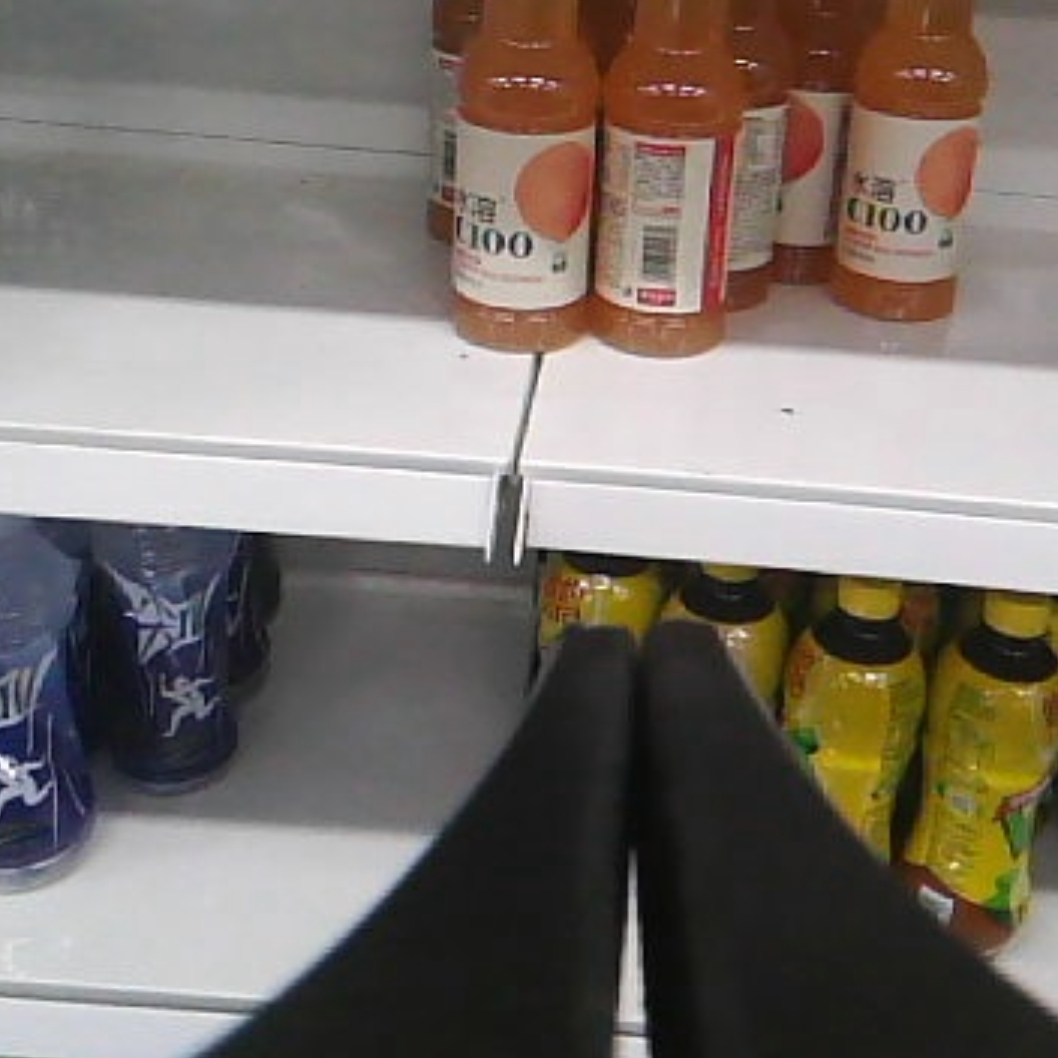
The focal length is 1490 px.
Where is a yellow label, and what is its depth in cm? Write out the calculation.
Location: (993, 737)
Edge pixels: (926, 770), (1041, 795)
Size in pixels = sqrt((1041 - 926)^2 + (795 - 770)^2) = 118 px
True size ≈ 5.4 cm
Distance = focal length * true size / size in pixels = 1490 * 5.4 / 118 = 68.2 cm
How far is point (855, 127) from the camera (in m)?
0.723
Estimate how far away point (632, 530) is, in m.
0.589
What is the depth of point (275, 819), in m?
0.816
